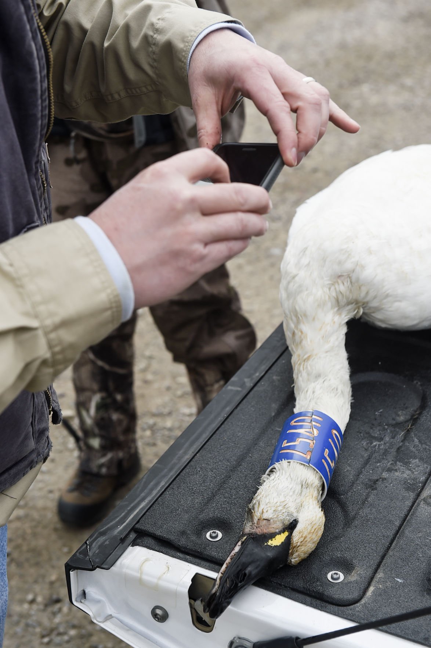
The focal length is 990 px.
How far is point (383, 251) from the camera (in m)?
1.400
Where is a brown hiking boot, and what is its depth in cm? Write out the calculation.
Position in the image: (92, 494)
Edge pixels: (60, 517), (139, 461)
Apparent size = √((139 − 60)² + (517 − 461)²) = 97 px
Physical size ≈ 20.3 cm
Depth = focal length × physical size / apparent size = 990 × 20.3 / 97 = 207.2 cm
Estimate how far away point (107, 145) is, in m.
1.788
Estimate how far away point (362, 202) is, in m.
1.447
